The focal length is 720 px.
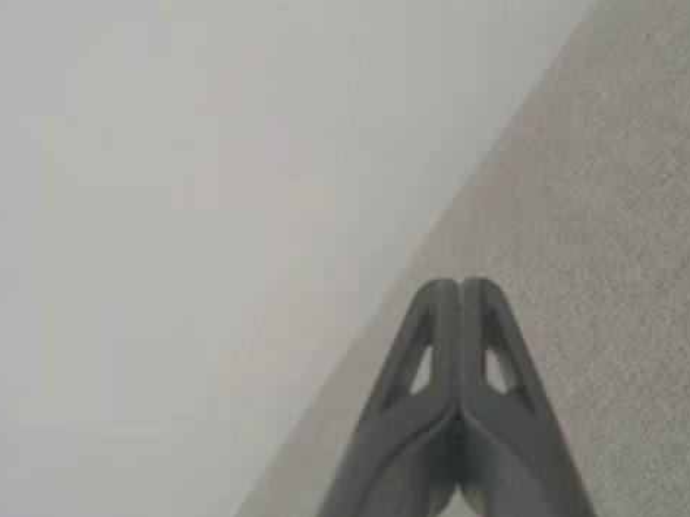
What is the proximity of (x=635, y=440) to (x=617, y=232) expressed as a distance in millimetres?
80

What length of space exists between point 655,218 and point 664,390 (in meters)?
0.063

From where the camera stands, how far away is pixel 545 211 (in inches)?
12.58

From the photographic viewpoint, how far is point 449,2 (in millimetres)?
555

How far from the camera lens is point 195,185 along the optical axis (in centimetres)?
63.4

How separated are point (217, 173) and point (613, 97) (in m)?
0.394

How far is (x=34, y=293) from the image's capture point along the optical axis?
2.280 ft

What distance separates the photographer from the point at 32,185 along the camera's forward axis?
2.074 feet

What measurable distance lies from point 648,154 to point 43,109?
0.490m

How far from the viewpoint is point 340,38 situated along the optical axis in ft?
1.867

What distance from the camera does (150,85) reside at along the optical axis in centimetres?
58.5

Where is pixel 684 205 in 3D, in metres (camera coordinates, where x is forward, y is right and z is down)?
(0.233, 0.115, -0.017)

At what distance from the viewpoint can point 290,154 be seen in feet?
2.029

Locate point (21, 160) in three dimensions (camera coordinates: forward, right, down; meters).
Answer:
(0.620, -0.260, -0.081)

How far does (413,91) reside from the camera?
0.595m

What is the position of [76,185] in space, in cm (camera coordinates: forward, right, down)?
(63.2, -22.1, -6.2)
